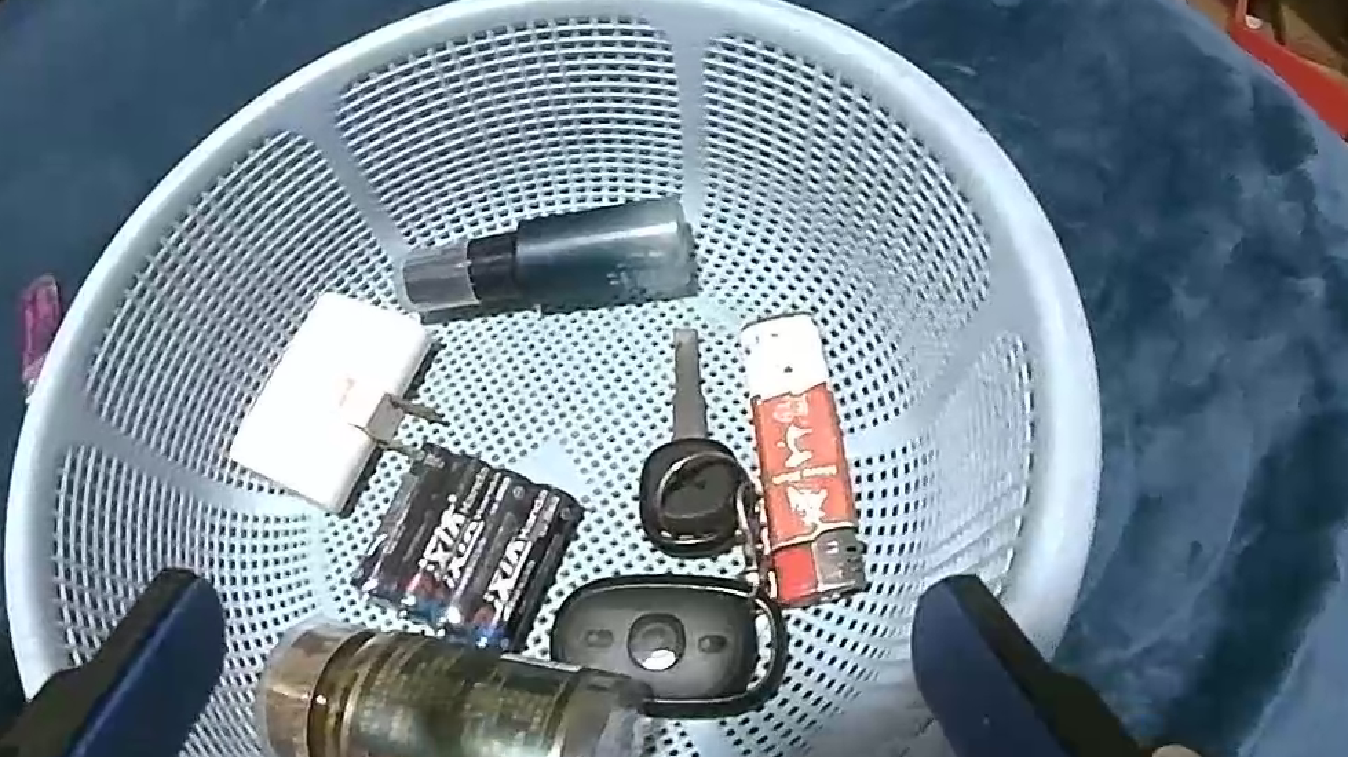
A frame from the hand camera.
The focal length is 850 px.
Operator: Which side of centre, right or left, is the only one the metal can seen at 453,742 is present in?
(A) right (B) left
Robot: B
Operator: If this photo were rotated 90 degrees counterclockwise, would the metal can seen at 453,742 end up nearer the bottom or top?
(A) top (B) bottom
Robot: B
Operator: Which way would a fan aimed from the red lighter seen at 797,481 at the dark tube seen at 556,260 push the air, right or left as seen by the camera?
(A) right (B) left
Robot: B
Operator: If a printer prints this photo starting from its bottom edge, which of the metal can seen at 453,742 or the white charger seen at 329,419 gets printed first?
(A) the metal can (B) the white charger
Robot: A
Operator: If a person has spotted the dark tube seen at 556,260, is looking leftward in the picture the right advice for finding the red lighter seen at 797,481?
(A) no (B) yes
Robot: A
